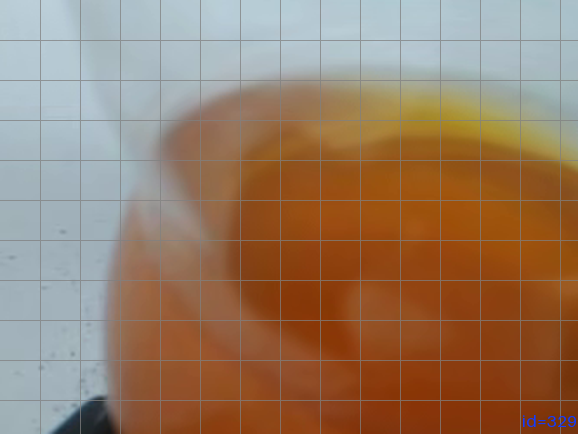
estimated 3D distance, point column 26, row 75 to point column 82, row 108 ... 1.1 in.
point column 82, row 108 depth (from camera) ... 10.2 in.
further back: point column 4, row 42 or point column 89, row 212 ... Point column 4, row 42.
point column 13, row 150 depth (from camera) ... 9.3 in.
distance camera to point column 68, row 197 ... 8.7 in.
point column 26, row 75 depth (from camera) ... 10.8 in.
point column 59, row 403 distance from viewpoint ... 6.4 in.
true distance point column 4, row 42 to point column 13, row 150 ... 2.7 in.
